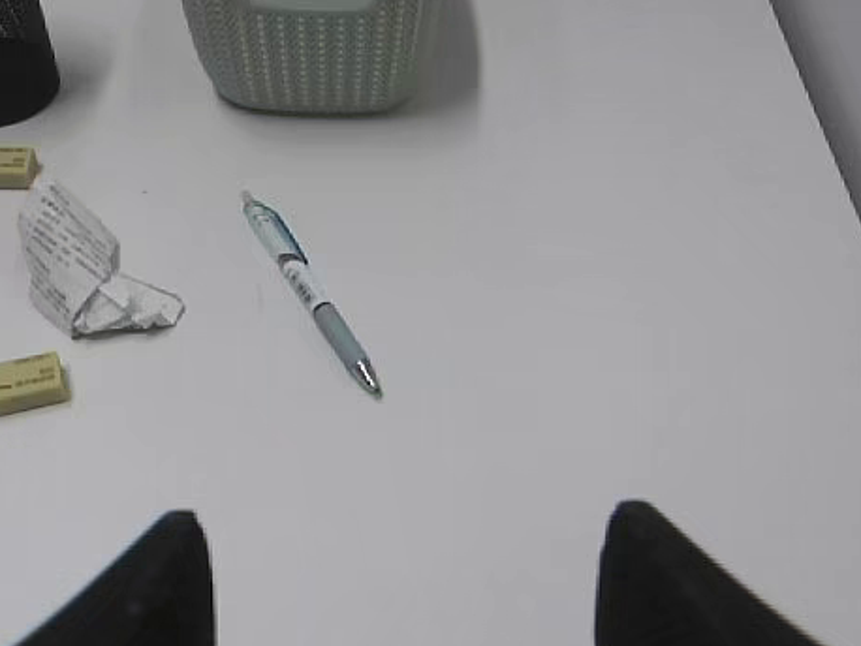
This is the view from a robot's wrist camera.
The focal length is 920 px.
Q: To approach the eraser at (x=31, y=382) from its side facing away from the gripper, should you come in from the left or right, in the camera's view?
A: Left.
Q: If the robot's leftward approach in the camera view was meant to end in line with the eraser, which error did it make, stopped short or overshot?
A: Stopped short.
